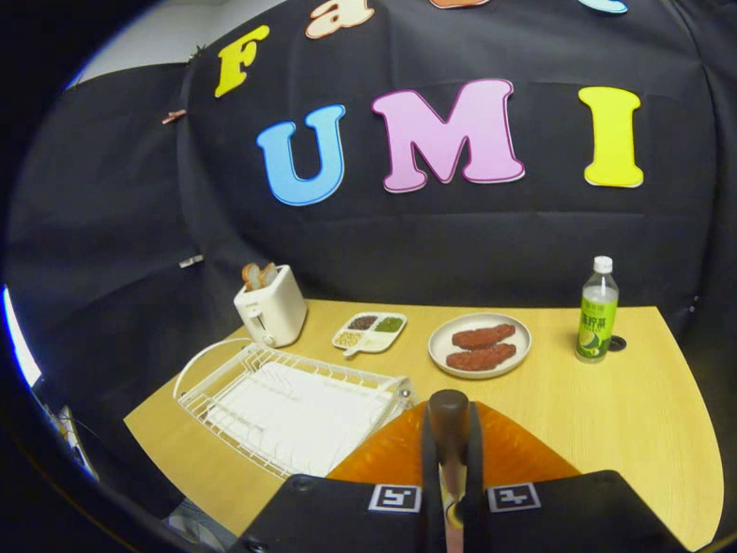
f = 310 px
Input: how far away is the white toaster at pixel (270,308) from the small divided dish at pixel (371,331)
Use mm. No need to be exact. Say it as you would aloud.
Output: two hundred forty-two millimetres
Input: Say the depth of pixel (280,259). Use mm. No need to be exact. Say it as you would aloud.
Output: one thousand six millimetres
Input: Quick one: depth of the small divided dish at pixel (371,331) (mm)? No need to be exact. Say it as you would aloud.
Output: six hundred eighty millimetres
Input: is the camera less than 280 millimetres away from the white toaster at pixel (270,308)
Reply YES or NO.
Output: NO
